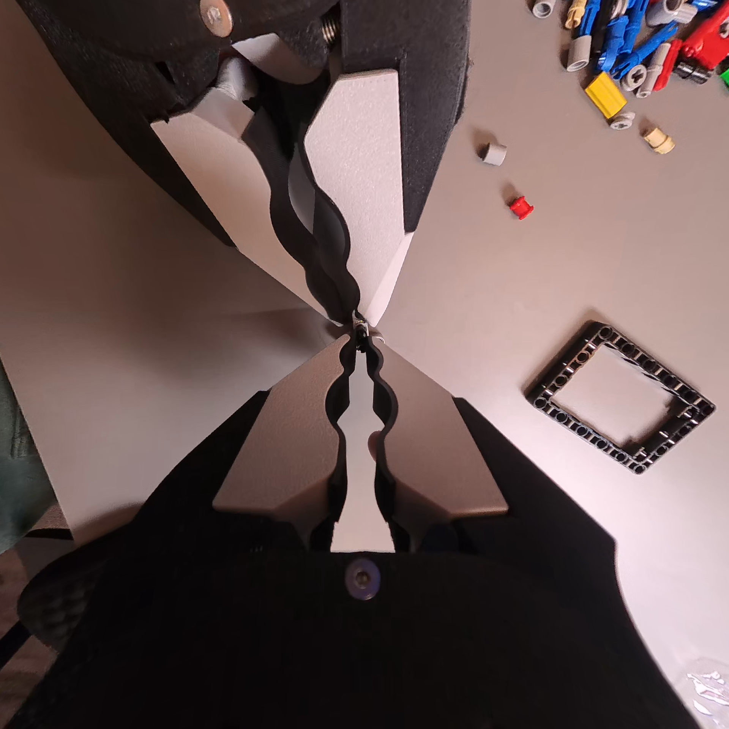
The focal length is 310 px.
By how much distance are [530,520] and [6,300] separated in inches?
10.08

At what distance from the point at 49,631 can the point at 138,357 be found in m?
0.23

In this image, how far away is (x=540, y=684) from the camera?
0.04 m

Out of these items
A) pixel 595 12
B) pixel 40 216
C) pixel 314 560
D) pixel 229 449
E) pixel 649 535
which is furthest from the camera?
pixel 649 535

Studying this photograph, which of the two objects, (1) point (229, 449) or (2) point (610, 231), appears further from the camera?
(2) point (610, 231)

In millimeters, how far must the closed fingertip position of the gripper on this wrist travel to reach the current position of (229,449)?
91

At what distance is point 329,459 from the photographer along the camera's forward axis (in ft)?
0.24

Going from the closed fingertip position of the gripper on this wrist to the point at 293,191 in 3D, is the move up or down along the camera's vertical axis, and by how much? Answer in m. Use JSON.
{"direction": "up", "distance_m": 0.068}

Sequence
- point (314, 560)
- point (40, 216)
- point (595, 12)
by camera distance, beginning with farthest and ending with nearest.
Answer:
point (40, 216)
point (595, 12)
point (314, 560)

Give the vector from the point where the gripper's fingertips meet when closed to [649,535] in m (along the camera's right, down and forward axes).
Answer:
(0.197, 0.132, 0.058)

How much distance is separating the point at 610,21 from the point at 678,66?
0.113ft

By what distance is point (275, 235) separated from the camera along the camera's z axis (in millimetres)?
104

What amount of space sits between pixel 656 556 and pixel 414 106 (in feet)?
1.03

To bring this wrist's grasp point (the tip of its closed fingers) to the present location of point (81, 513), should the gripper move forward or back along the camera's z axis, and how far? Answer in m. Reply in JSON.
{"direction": "forward", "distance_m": 0.058}

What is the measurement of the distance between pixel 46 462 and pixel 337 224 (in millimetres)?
238

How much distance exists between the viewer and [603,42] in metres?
0.12

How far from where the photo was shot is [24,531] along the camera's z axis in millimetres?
237

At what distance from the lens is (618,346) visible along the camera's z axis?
0.16 m

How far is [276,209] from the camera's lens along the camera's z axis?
10.1 centimetres

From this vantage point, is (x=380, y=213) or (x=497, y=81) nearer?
(x=380, y=213)

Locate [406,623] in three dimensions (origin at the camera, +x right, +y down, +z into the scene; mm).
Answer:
(6, 38, 45)

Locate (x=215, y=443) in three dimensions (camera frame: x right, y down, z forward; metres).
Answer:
(-0.038, 0.020, 0.078)

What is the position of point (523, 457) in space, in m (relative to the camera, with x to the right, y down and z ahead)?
(0.039, 0.023, 0.075)

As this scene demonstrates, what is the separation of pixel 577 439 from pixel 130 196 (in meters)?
0.28

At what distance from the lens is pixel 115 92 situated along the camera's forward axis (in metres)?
0.07

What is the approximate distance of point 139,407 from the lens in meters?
0.18

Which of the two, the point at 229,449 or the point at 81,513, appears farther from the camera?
the point at 81,513
